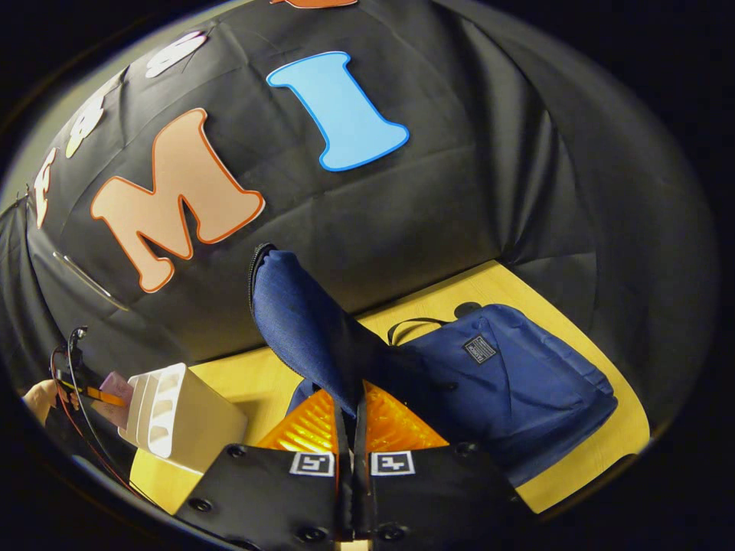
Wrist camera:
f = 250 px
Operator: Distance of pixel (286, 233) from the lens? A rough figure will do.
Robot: 45 centimeters.
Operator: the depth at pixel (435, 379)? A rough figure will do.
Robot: 28 centimeters.
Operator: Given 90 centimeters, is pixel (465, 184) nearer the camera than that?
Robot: Yes.
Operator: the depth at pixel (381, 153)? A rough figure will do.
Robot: 40 centimeters.
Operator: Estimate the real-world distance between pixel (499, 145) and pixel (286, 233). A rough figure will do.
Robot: 50 centimeters.
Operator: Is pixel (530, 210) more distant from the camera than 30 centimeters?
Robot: Yes.
